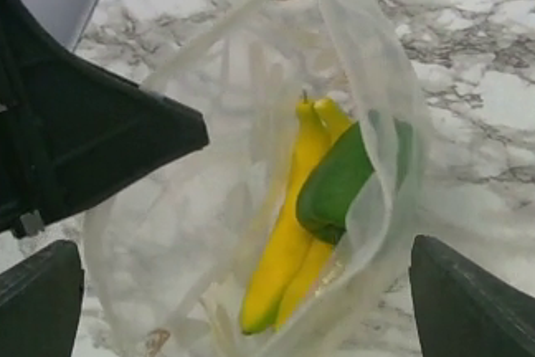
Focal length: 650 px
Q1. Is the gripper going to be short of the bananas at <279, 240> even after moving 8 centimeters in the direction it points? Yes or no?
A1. Yes.

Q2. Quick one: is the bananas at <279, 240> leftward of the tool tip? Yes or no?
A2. No.

